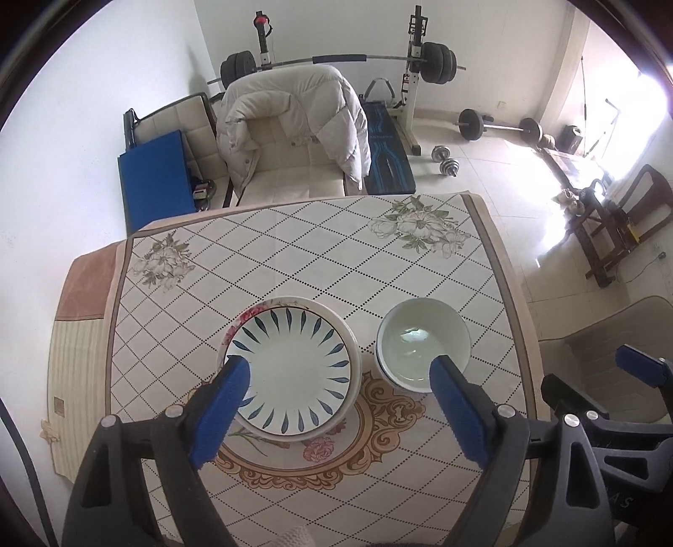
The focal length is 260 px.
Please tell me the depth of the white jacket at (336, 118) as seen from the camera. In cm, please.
77.1 centimetres.
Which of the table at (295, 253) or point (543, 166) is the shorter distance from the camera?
That's the table at (295, 253).
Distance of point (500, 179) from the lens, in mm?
Around 1532 millimetres.
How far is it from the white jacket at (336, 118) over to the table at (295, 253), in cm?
approx 62.5 centimetres
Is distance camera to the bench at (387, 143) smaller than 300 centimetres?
Yes.
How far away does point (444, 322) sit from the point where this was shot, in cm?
Close to 30.8 centimetres.
